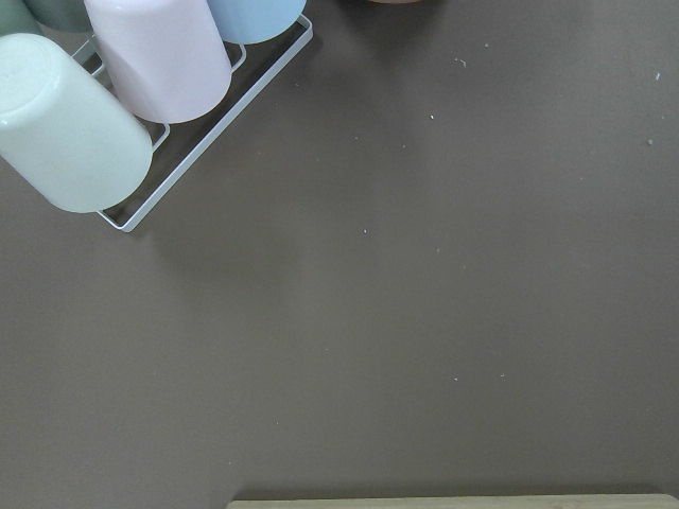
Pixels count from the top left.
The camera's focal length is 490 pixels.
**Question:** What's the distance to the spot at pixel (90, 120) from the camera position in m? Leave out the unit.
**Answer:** 0.263

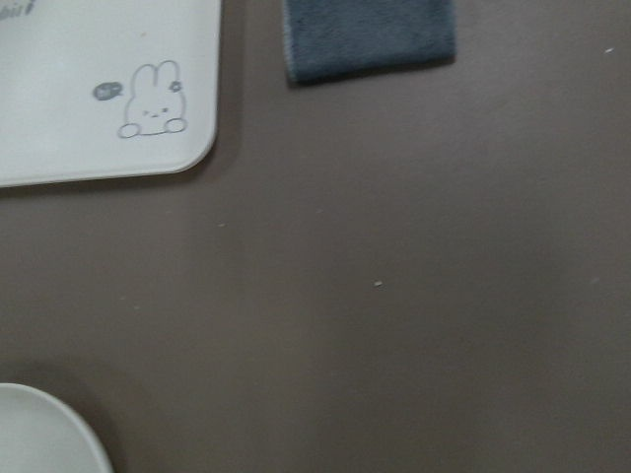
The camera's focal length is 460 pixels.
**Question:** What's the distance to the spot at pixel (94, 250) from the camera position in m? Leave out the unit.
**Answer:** 0.360

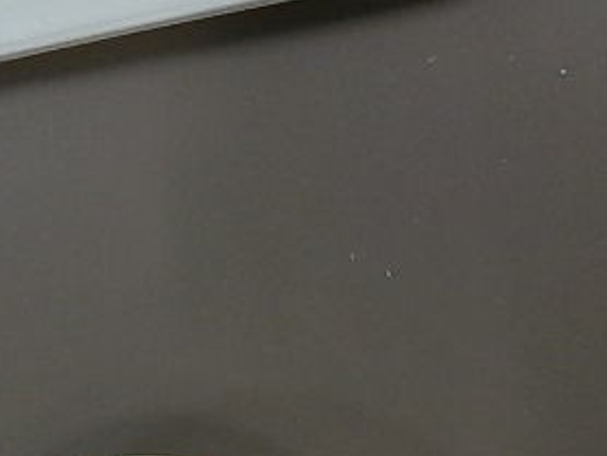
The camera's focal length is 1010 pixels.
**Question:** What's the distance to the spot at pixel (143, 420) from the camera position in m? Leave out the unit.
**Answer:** 0.372

